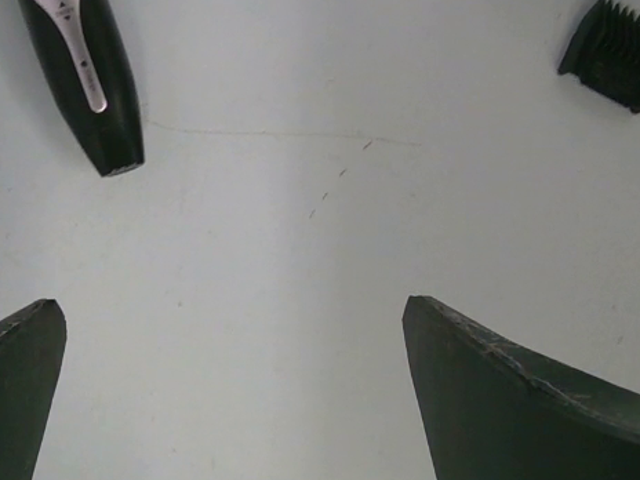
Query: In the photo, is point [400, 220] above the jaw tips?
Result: Yes.
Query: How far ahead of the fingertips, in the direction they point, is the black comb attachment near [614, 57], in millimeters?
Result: The forward distance from the fingertips along the tool axis to the black comb attachment near [614, 57] is 188 millimeters.
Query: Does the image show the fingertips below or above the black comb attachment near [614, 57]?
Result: The fingertips appear below the black comb attachment near [614, 57] in the image.
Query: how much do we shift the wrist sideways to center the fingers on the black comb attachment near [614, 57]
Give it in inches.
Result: Centering the tool tip on the black comb attachment near [614, 57] calls for a sideways translation of 7.8 inches to the right.
